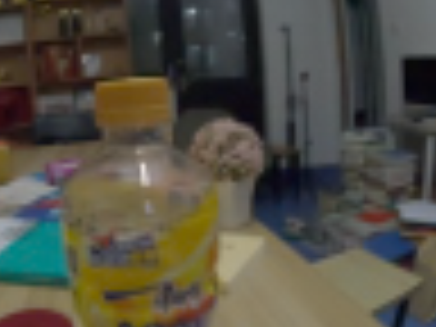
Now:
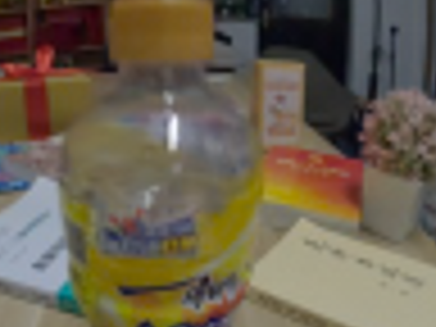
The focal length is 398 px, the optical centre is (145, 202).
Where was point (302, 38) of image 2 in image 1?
[219, 98]
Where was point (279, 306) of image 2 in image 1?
hidden
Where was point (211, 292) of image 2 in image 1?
moved
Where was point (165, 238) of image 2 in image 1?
moved
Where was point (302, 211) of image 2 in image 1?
hidden
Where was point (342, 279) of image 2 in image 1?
hidden
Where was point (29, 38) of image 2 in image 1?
out of view
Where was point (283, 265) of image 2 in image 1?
hidden
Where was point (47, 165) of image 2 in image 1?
out of view
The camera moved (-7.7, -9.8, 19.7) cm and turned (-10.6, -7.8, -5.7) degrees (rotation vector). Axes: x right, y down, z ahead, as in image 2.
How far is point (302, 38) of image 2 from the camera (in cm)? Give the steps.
In image 1: (219, 98)
Lens distortion: too large to triangulate
Depth by eye ~ 307.9 cm
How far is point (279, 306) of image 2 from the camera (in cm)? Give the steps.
In image 1: hidden, so can't triangulate
Depth by eye ~ 31.3 cm
